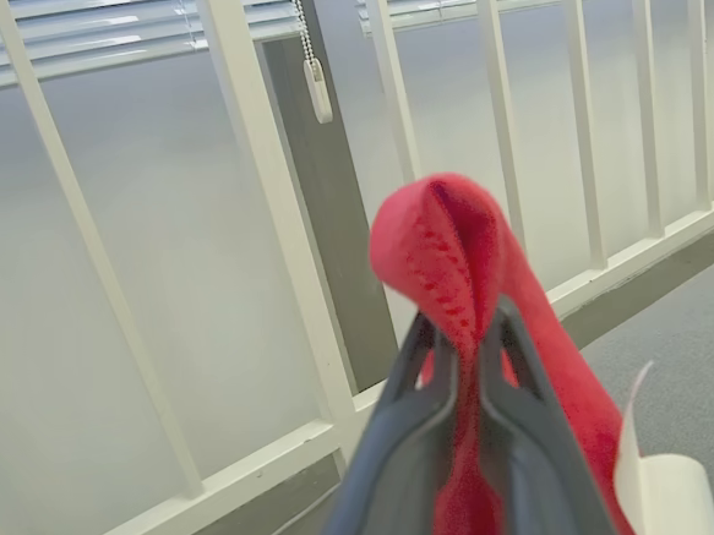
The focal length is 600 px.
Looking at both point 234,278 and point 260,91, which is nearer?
point 260,91

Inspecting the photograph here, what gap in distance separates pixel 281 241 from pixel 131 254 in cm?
31.3

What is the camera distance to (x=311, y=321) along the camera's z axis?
0.728 m

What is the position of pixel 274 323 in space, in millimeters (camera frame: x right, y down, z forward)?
(-132, 93, 1021)

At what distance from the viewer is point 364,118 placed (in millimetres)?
902

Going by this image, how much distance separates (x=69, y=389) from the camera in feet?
2.921

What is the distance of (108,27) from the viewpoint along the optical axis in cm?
66.9

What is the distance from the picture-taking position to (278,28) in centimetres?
79.6

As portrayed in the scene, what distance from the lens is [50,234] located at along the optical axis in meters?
0.841

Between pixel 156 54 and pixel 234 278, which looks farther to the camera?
pixel 234 278

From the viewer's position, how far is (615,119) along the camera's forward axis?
1176 mm

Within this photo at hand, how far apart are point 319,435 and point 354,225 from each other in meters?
0.340

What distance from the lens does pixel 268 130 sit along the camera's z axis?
669 millimetres

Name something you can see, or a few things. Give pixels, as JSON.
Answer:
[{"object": "red cloth", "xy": [446, 238]}]

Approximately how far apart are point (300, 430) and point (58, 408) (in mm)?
342

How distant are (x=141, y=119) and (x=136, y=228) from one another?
15.2 centimetres

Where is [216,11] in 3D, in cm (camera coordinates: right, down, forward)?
(-14.0, -26.1, 63.3)

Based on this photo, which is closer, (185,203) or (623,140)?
(185,203)
